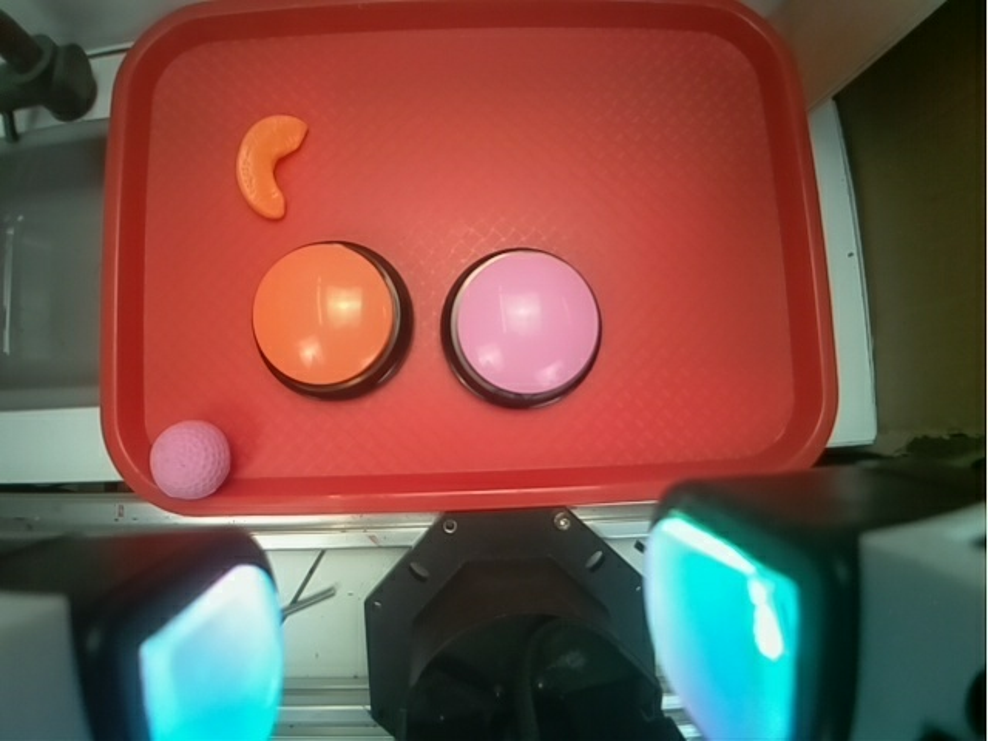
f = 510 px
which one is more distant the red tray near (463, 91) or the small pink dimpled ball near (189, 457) The red tray.
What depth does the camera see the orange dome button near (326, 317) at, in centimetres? 25.0 cm.
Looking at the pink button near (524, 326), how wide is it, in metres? 0.080 m.
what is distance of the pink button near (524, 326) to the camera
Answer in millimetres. 253 mm.
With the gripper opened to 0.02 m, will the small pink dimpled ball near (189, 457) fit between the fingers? No.
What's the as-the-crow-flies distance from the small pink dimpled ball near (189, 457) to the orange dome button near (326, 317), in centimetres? 9.8 cm.
